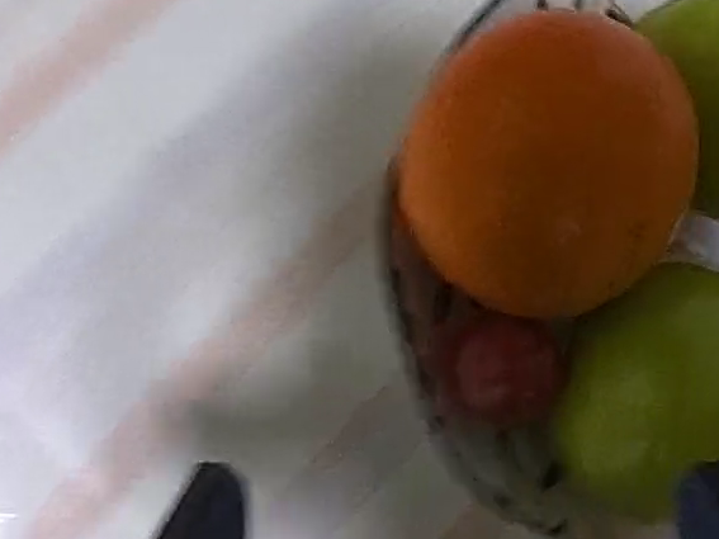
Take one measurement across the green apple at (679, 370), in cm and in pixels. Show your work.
True span: about 5.6 cm
Edge pixels: (637, 518), (708, 270)
Apparent span = sqrt((708 - 637)^2 + (518 - 270)^2) = 258 px
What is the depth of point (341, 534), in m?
0.186
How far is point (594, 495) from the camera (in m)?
0.166
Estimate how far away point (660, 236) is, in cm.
15.2
